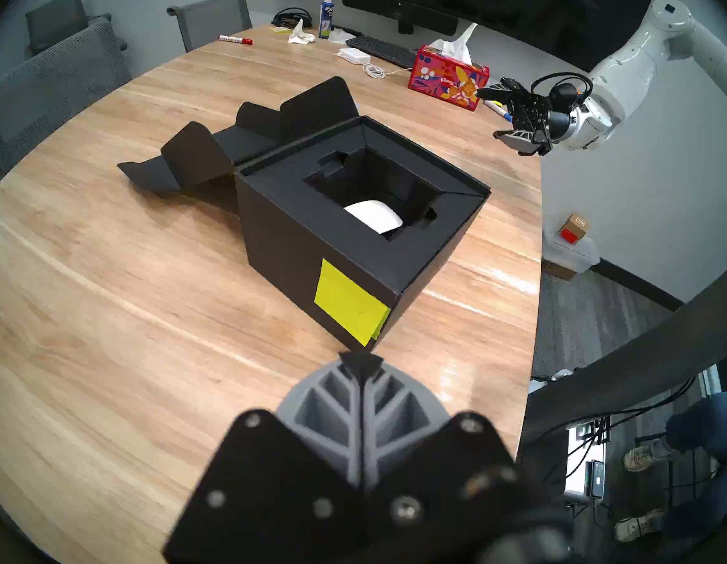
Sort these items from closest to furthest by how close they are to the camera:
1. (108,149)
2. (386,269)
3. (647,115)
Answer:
1. (386,269)
2. (108,149)
3. (647,115)

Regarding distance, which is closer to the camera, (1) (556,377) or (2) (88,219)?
(2) (88,219)

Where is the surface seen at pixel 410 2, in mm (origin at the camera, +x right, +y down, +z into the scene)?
(177, -1049, 984)

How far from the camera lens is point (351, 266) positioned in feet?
0.915

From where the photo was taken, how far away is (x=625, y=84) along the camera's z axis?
42.7 centimetres

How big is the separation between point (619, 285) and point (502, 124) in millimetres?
1572

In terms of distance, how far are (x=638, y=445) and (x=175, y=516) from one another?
1826 mm

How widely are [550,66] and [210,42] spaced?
1333 mm

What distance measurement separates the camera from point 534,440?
2.517 feet

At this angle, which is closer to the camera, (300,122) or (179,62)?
(300,122)

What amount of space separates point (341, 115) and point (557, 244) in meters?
1.493

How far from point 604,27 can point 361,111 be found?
98.2 centimetres

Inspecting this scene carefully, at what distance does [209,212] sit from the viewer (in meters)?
0.464

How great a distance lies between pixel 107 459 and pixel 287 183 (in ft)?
1.131

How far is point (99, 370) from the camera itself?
0.989 ft

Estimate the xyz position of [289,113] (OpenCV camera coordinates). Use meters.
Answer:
(-0.128, -0.292, 0.506)

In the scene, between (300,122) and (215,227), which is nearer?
(215,227)

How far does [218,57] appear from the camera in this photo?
83.9 cm

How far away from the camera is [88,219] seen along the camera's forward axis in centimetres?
41.1

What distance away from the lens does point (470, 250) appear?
0.528 m

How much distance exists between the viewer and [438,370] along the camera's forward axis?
38.7cm

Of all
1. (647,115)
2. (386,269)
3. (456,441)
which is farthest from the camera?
(647,115)

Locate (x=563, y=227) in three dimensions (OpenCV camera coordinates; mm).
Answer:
(1069, -291, 1538)
